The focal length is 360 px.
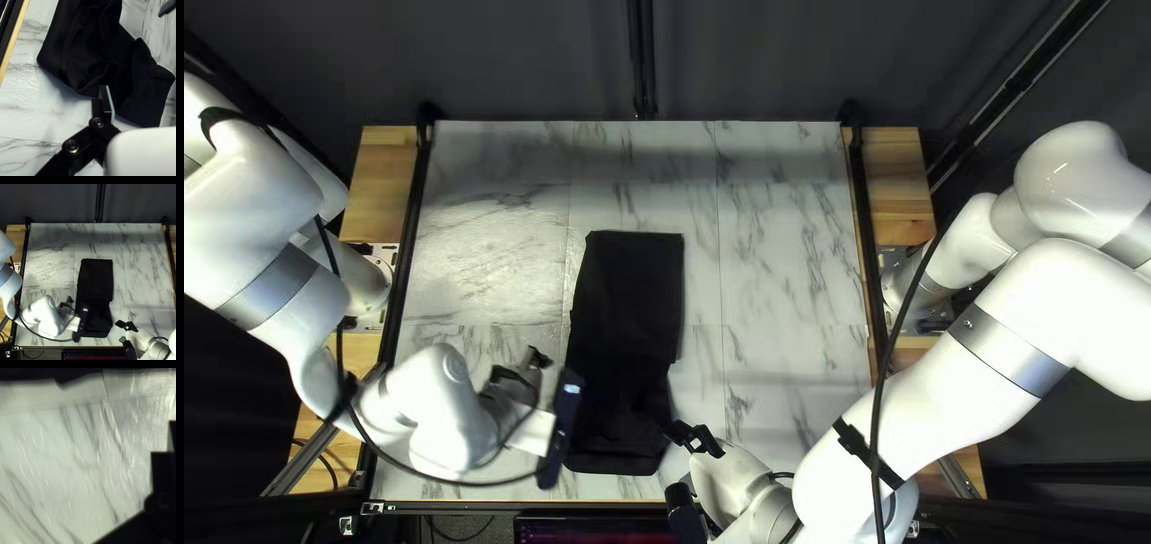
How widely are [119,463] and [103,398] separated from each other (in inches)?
2.12

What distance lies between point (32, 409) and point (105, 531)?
0.125m

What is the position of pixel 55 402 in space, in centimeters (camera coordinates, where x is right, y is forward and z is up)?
(-2.5, 29.2, 4.3)

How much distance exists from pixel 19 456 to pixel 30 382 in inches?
3.24

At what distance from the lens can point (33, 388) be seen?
298 mm

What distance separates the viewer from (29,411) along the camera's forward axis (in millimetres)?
311

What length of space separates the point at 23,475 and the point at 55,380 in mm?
121

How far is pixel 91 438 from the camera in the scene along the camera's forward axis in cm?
28.9

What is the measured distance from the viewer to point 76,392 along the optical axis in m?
0.276

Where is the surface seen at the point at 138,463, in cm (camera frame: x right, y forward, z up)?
(3.9, 27.7, -0.6)

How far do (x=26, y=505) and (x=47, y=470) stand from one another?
5.7cm

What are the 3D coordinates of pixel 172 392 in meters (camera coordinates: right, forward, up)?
(0.056, 0.235, 0.043)

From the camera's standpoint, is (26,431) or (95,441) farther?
(26,431)

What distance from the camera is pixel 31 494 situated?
1.187ft

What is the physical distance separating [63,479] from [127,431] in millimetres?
88

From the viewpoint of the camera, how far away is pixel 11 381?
295 millimetres

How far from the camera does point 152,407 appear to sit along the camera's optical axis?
0.248 m

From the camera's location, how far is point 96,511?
32.6 centimetres

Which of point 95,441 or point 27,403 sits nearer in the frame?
point 95,441

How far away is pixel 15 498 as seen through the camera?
377 mm
